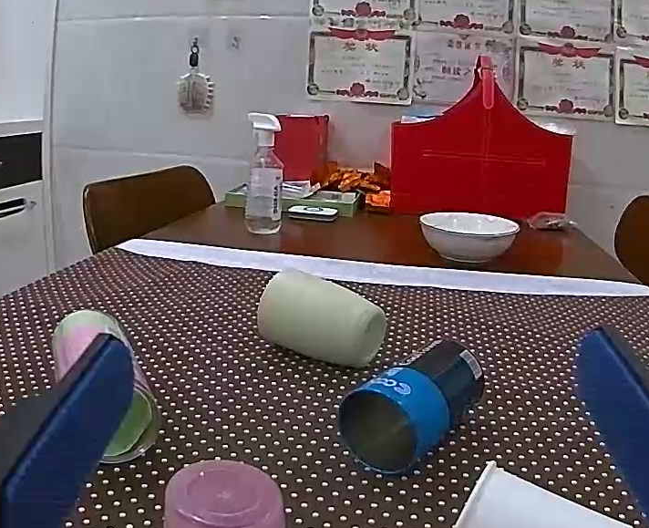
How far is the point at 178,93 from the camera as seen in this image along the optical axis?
59.02 inches

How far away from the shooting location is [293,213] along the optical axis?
1.164 metres

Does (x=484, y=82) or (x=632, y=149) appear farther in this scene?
(x=632, y=149)

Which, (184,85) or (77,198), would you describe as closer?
(184,85)

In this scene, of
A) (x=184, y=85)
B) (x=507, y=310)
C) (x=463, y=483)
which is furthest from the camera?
(x=184, y=85)

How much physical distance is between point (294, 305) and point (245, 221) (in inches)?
24.12

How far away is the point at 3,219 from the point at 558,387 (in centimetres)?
152.3

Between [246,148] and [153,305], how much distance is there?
0.928 meters

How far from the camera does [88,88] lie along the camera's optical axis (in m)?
1.548

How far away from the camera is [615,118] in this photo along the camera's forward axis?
130.0cm

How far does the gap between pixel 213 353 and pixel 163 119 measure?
1.156 m

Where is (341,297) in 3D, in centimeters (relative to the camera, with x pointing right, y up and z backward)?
(1.5, -3.1, -52.2)

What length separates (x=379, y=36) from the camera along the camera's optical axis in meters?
1.360

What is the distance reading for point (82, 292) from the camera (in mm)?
666

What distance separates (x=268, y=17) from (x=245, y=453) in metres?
1.281

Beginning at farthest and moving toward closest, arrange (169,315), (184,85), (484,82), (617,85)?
(184,85) → (617,85) → (484,82) → (169,315)

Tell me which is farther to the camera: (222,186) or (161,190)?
(222,186)

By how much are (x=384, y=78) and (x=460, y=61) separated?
0.204 m

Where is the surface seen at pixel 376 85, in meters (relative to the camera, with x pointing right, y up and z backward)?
(0.134, 0.458, -1.396)

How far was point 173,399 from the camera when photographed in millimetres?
457

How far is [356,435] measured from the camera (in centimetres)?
38.9

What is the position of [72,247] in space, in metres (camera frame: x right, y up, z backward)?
(-0.813, 0.031, -1.697)

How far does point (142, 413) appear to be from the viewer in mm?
372
